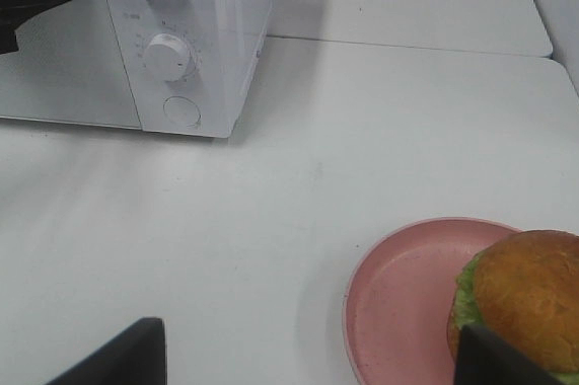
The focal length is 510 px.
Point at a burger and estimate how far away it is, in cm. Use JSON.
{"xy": [547, 289], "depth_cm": 30.4}
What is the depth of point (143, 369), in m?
0.10
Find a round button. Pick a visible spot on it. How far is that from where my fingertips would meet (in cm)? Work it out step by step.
Where the fingertips would meet: at (317, 356), depth ≈ 12.0 cm
Round button: at (168, 56), depth ≈ 42.9 cm
Ahead = object depth - fingertip depth = 42.9 - 12.0 = 30.9 cm
Right of the fingertips ≈ -12.5 cm
Down from the fingertips ≈ -17.3 cm
Total distance = sqrt(ahead^2 + right^2 + down^2) = sqrt(30.9^2 + (-12.5)^2 + (-17.3)^2) = 37.6 cm
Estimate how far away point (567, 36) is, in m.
0.64
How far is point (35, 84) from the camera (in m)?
0.48
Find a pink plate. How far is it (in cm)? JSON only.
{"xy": [401, 291], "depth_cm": 40.3}
